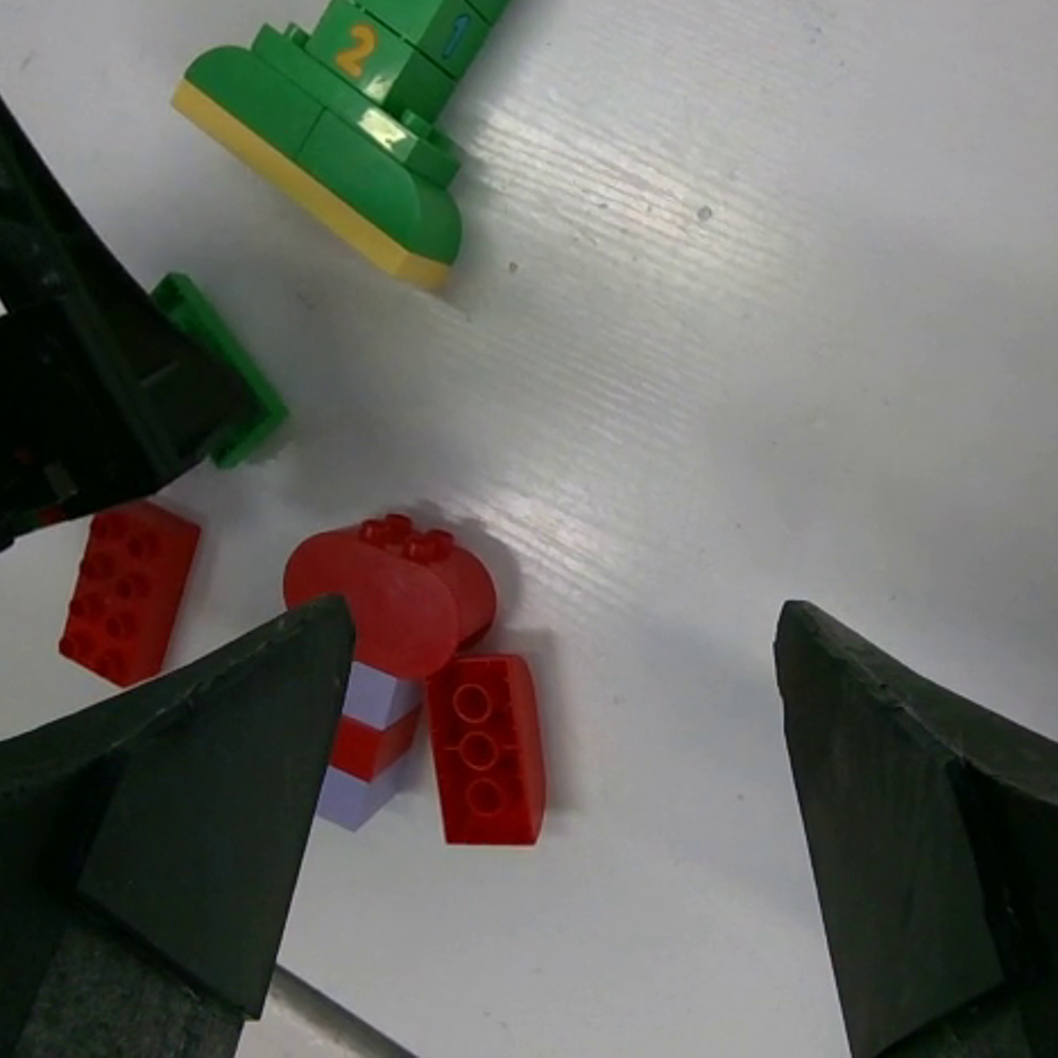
When the green lego at (234, 447) is dragged toward the photo's centre, which side of it leads, right or left?
right
Relative to the green brick at (354, 44), is steering to the right a move toward or away from it?
away from
On which side should I place a label so it stays clear of the green brick at (354, 44), left or right?
right
In OpenGL-style texture coordinates with v = 0 at the bottom of the image, which has the smaller v, the red lego brick at (143, 547) or the green brick at (354, 44)?
the red lego brick
